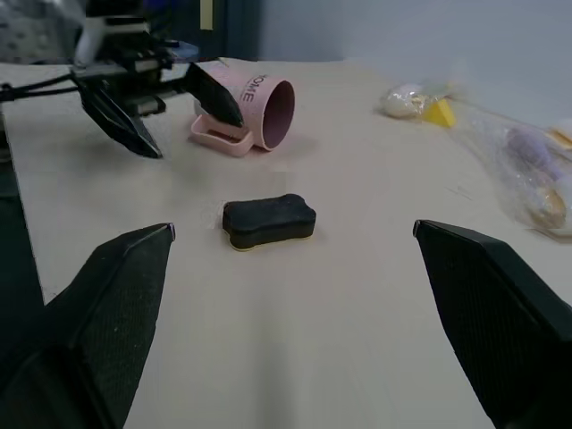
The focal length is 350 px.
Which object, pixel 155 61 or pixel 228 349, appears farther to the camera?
pixel 155 61

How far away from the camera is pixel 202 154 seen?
384 mm

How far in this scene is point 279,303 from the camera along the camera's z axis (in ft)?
0.772

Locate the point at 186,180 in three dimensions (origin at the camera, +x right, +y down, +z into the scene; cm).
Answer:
(-9.1, -3.3, 33.8)

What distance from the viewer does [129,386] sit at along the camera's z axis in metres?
0.069

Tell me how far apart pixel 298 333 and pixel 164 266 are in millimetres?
139

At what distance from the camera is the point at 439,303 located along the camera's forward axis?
0.292ft

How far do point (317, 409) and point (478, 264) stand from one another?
0.139 metres

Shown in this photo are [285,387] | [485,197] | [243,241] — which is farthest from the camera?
[485,197]

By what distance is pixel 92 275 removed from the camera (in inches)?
2.60

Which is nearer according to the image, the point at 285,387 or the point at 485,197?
the point at 285,387

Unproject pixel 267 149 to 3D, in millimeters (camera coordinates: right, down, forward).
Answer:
(-15, -71, 389)

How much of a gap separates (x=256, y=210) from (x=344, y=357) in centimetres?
12.6

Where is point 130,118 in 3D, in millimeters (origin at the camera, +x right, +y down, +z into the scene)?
(-110, -70, 257)

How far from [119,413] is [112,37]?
0.278 metres

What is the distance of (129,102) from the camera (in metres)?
0.270

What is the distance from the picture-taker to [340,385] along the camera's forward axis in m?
0.188

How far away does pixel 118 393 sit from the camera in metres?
0.065

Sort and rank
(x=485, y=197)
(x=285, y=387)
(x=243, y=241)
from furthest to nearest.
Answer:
(x=485, y=197) > (x=243, y=241) > (x=285, y=387)

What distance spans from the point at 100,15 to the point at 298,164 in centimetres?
22.6

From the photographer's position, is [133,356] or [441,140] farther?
[441,140]

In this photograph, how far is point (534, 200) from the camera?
0.378m

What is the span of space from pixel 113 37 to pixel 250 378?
258 millimetres
